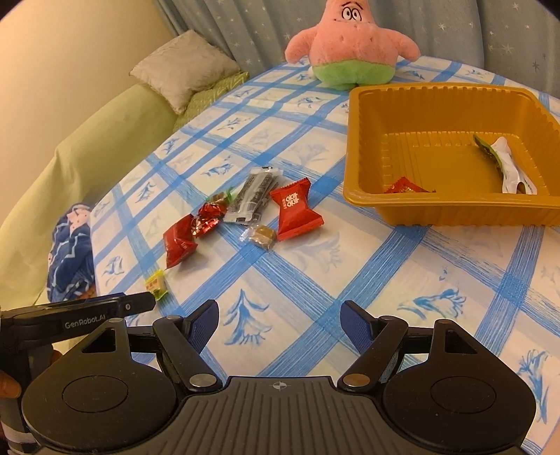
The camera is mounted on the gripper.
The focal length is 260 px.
(1) Compute the depth of the point at 77,229 in camera coordinates. No need to be exact. Reply in plain English.
Solution: The camera is 33 in from the point at 77,229.
(2) whats closer to the camera the point at 110,199 or the point at 448,155
Reply in plain English.
Solution: The point at 448,155 is closer to the camera.
(3) How much distance lies between the point at 77,229 and the point at 283,287, point to point? No need to be exact. Reply in plain English.
Solution: Just about 40 in.
(4) does the point at 321,188 sit further than 30 in away from the lens
(yes/no)
Solution: No.
(5) From this vantage point, how far off is the point at 283,287? No need to be exact. Reply in plain English.
Solution: 9 in.
(6) distance camera the point at 78,123
No need to be exact. Reply in plain English.
Solution: 41 in, roughly.
(7) I want to know how far the point at 453,295 is from the camera. No need to be exact. Reply in plain English.
Solution: Estimated at 7 in.
